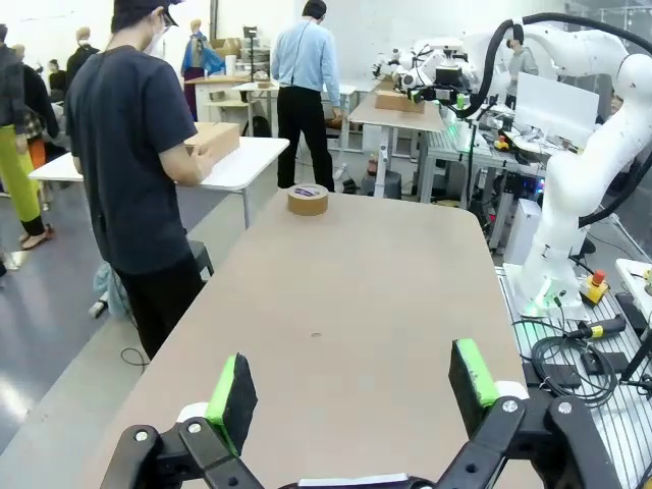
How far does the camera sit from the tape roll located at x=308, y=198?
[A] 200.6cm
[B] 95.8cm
[B]
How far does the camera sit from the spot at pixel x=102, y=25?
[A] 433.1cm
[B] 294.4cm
[A]
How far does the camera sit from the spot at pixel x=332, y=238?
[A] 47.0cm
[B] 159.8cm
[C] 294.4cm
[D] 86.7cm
[D]
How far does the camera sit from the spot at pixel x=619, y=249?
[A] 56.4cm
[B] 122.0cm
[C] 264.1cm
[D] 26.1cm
[C]
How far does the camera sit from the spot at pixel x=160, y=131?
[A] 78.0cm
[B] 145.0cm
[A]
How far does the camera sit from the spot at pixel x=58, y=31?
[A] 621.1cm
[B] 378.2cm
[B]
